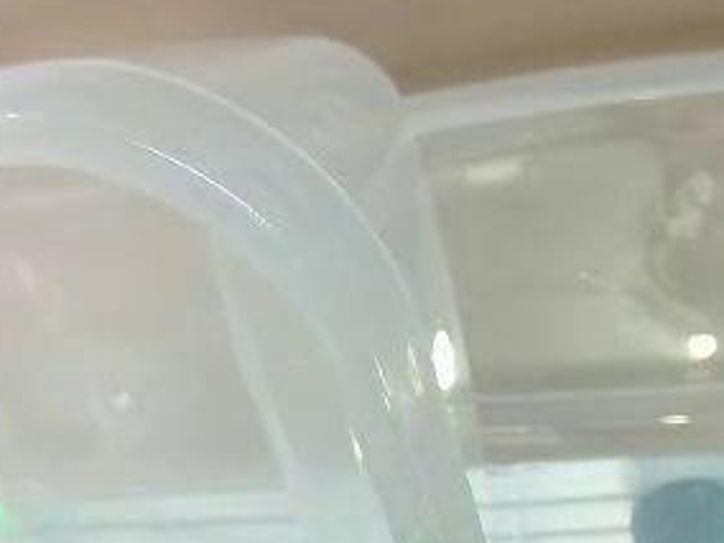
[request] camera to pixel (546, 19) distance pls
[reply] I'd estimate 0.324 m.
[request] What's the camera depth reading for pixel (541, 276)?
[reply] Approximately 0.370 m.
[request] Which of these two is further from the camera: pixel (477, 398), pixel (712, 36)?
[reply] Pixel (477, 398) is farther.
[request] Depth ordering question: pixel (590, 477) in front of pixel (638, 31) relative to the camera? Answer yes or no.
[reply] No.
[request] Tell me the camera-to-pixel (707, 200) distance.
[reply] The camera is 0.341 m from pixel (707, 200).
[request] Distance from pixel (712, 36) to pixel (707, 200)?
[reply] Straight line: 0.065 m.
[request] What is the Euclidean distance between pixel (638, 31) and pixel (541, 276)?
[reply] My estimate is 0.107 m.
